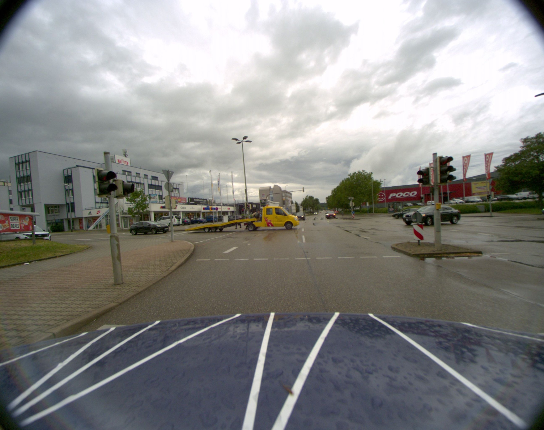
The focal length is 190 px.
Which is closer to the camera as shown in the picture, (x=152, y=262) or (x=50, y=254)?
(x=152, y=262)

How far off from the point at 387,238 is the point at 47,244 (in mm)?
19187

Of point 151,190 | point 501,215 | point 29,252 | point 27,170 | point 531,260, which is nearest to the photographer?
point 531,260

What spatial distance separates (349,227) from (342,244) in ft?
31.3

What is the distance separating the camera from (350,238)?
1107 centimetres

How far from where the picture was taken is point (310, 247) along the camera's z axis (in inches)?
349

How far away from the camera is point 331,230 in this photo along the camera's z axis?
1571 cm

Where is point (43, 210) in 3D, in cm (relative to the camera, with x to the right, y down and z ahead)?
(-4691, -129, 3909)

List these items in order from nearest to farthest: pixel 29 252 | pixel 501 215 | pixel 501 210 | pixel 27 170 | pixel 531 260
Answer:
pixel 531 260
pixel 29 252
pixel 501 215
pixel 501 210
pixel 27 170

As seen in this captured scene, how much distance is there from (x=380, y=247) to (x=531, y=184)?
31792 millimetres

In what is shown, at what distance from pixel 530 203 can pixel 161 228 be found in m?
50.2

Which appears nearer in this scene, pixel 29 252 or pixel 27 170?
pixel 29 252

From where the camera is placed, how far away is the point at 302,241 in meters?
10.7

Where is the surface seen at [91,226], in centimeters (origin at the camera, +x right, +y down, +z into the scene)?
(-3463, 187, 3639)

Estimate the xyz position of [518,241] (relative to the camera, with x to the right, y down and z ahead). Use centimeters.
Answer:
(1001, 97, 778)

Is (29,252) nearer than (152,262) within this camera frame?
No

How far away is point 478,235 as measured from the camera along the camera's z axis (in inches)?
377

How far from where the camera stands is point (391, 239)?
10042 mm

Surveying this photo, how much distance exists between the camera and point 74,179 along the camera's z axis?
137 ft

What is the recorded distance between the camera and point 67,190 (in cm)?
4258

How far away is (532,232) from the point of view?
9.71 meters

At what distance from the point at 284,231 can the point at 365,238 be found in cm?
701

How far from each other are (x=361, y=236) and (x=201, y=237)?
12.1 m
